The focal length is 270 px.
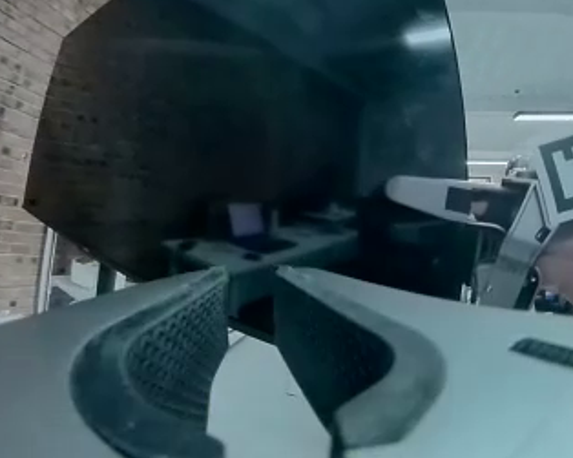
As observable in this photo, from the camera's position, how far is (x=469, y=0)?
1438mm

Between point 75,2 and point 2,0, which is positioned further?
point 75,2

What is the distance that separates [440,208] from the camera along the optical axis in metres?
0.241

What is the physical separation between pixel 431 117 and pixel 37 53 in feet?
5.391

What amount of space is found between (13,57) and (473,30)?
3.377 meters

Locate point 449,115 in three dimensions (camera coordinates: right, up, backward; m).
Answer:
(0.158, 0.096, -0.231)

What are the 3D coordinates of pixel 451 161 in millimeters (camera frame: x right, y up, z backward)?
(155, 54, -239)

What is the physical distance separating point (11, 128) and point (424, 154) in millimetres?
1565

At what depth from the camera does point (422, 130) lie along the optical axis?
0.788ft

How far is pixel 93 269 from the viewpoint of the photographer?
1.200 metres

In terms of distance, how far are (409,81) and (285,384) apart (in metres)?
2.101

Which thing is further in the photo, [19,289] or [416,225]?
[19,289]

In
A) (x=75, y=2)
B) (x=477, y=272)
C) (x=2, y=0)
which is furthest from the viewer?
(x=75, y=2)

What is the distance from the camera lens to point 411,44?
221mm

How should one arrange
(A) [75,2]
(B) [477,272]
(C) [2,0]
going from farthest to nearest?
(A) [75,2]
(C) [2,0]
(B) [477,272]

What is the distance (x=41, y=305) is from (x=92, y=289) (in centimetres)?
36.1

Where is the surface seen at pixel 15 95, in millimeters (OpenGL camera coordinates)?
(-1270, 525, -815)

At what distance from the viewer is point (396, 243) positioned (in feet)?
0.858

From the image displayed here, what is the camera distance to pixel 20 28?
0.696 metres

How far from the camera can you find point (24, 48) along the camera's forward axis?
29.94 inches

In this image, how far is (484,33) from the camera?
1867mm

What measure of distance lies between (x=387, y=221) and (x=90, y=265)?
55.37 inches
